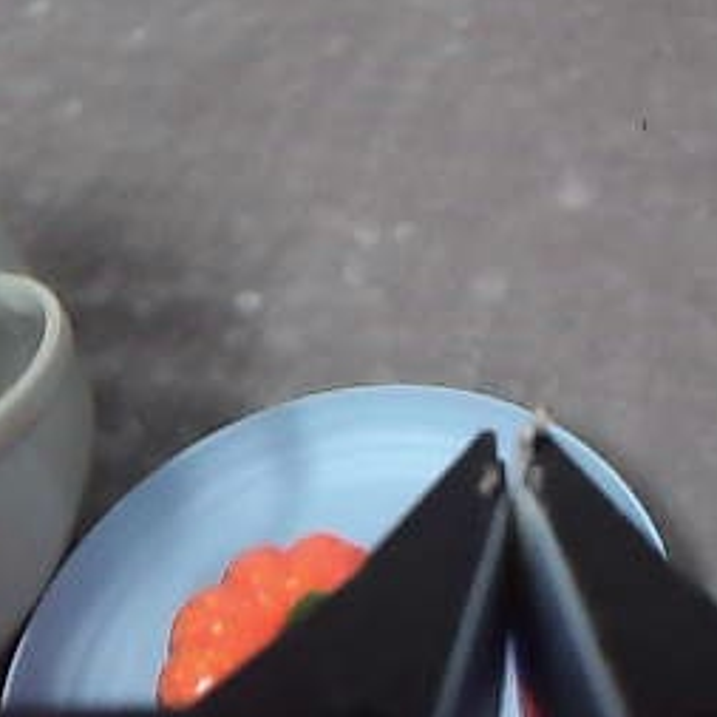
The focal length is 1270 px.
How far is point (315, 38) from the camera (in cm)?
66.5
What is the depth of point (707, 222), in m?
0.525
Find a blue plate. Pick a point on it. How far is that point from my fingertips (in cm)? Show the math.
Where the fingertips would meet: pixel (511, 464), depth ≈ 13.4 cm
Blue plate: pixel (335, 460), depth ≈ 44.3 cm
Forward = object depth - fingertip depth = 44.3 - 13.4 = 30.9 cm
Right of the fingertips ≈ -6.1 cm
Down from the fingertips ≈ 5.8 cm
Distance = sqrt(forward^2 + right^2 + down^2) = sqrt(30.9^2 + (-6.1)^2 + 5.8^2) = 32.0 cm
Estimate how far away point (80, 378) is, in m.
0.429
